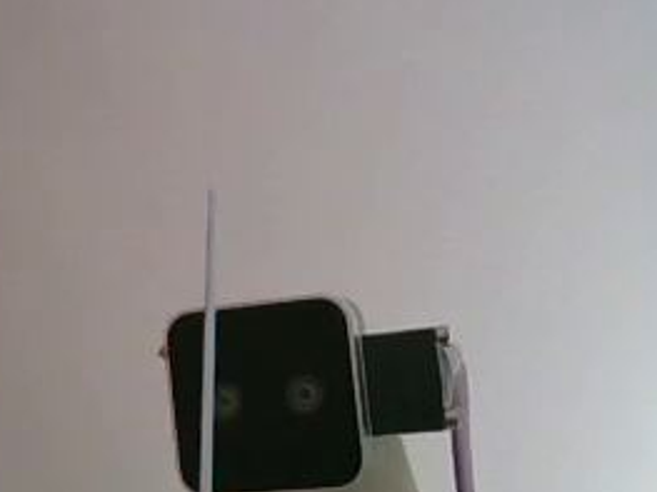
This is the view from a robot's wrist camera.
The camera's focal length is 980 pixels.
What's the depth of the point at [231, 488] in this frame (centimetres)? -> 21.2 centimetres
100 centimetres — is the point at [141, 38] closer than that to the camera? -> yes
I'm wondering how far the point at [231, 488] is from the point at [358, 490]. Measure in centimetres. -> 2.8 centimetres
